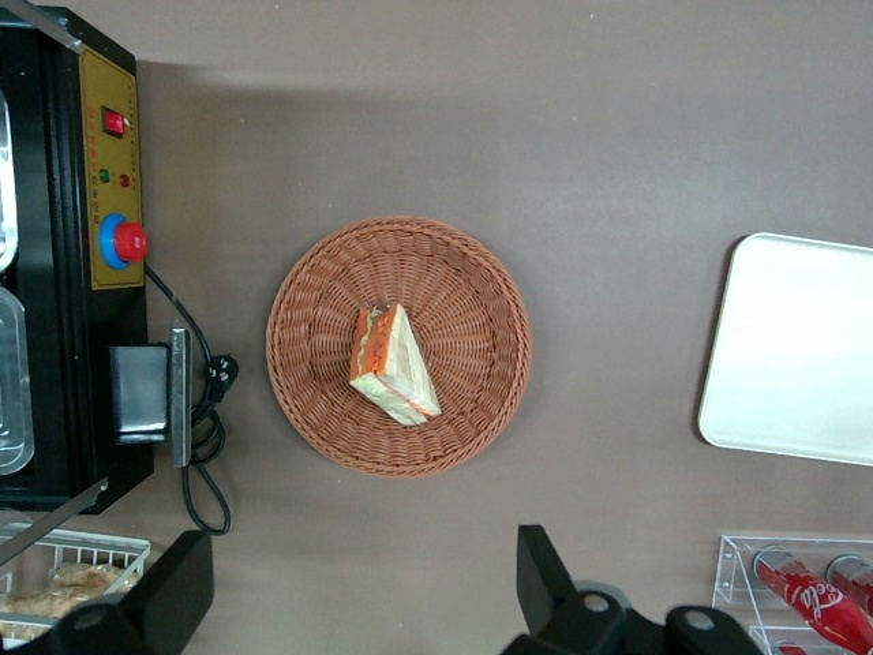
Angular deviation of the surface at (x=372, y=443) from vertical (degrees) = 51°
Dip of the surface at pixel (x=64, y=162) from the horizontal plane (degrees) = 20°
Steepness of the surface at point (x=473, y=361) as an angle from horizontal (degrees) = 1°
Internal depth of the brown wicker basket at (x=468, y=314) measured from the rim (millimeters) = 36 mm
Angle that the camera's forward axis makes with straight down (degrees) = 7°
